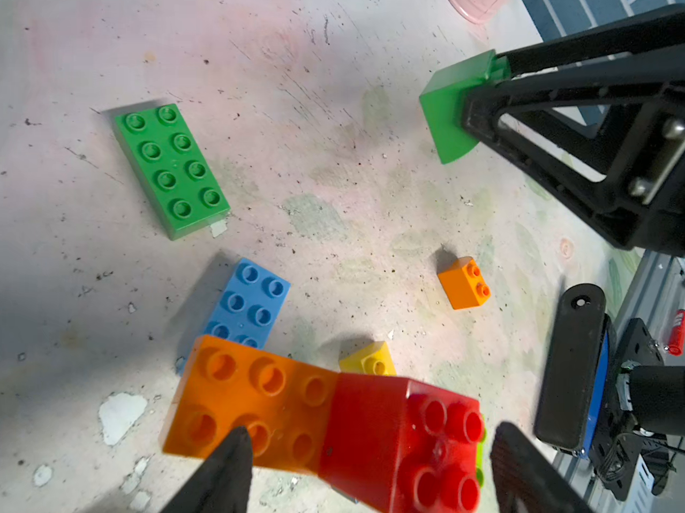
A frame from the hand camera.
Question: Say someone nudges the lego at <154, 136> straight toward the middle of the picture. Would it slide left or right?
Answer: Right.

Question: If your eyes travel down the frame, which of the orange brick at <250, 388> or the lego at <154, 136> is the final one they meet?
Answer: The orange brick.

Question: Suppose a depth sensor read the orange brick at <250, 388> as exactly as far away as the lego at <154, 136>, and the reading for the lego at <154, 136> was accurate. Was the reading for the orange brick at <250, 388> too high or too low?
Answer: Too high.

